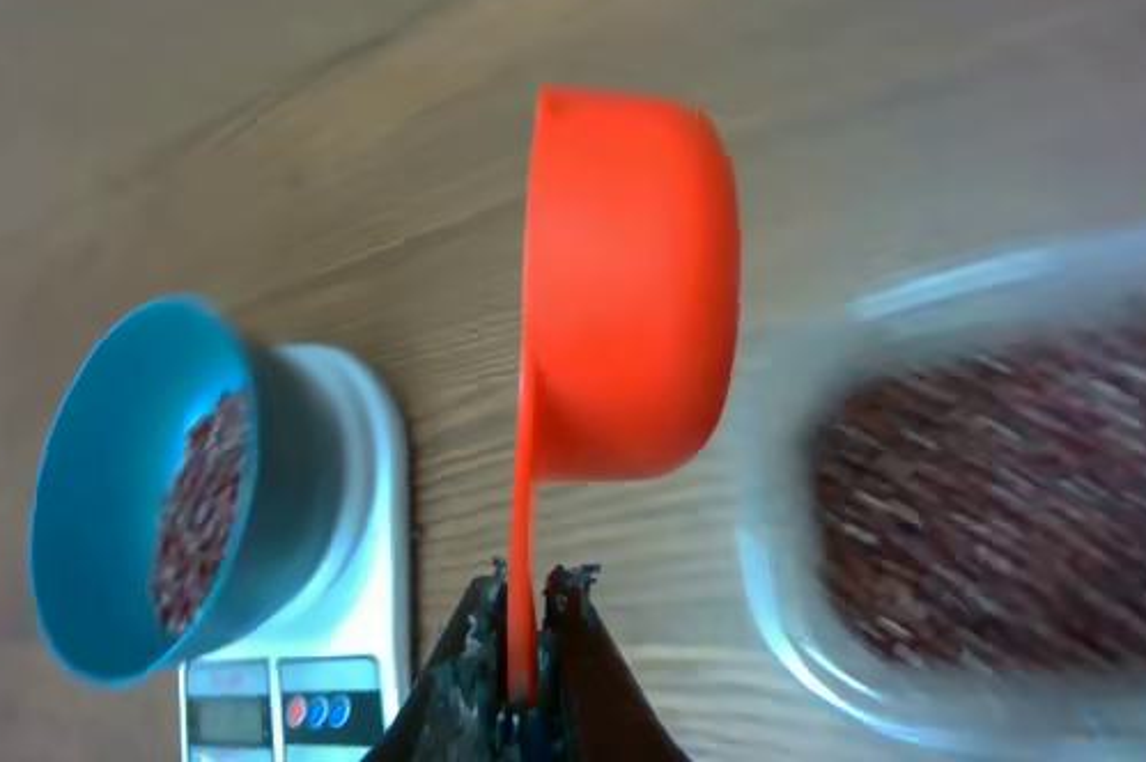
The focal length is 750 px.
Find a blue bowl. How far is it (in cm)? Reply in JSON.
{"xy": [171, 359], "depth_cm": 38.3}
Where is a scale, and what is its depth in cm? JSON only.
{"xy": [292, 694], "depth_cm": 35.5}
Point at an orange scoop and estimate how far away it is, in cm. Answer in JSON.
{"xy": [630, 288], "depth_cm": 9.4}
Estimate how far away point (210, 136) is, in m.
0.569
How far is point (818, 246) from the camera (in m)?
0.299
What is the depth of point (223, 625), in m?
0.292
